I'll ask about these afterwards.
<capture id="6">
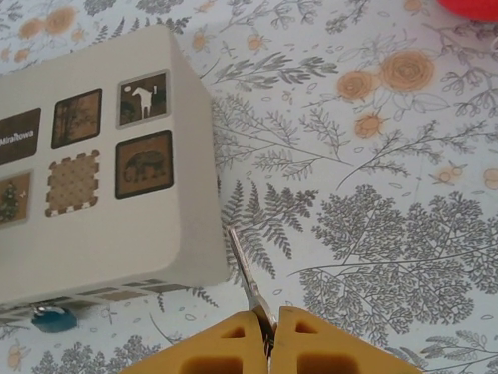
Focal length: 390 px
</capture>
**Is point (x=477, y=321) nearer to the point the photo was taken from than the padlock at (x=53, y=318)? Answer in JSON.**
{"estimate": true}

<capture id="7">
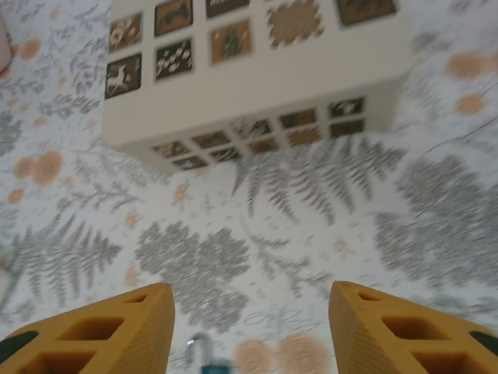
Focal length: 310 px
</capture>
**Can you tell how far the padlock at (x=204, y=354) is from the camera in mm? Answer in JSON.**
{"estimate_mm": 262}

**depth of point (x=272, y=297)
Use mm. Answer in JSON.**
{"estimate_mm": 260}

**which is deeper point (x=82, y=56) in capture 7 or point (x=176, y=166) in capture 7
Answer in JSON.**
{"estimate": "point (x=82, y=56) in capture 7"}

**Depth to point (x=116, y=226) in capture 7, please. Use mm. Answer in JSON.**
{"estimate_mm": 327}

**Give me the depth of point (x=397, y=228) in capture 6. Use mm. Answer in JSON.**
{"estimate_mm": 265}

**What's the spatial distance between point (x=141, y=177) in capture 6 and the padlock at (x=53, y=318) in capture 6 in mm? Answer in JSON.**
{"estimate_mm": 130}

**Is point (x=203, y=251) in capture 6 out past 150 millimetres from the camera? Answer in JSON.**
{"estimate": true}

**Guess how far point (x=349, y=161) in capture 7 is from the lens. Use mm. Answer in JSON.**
{"estimate_mm": 273}

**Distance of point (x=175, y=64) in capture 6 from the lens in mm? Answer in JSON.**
{"estimate_mm": 272}

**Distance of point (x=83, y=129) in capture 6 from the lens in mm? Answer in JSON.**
{"estimate_mm": 267}

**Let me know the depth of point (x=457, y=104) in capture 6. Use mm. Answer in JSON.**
{"estimate_mm": 283}

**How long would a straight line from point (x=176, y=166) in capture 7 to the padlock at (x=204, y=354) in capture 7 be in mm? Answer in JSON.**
{"estimate_mm": 174}

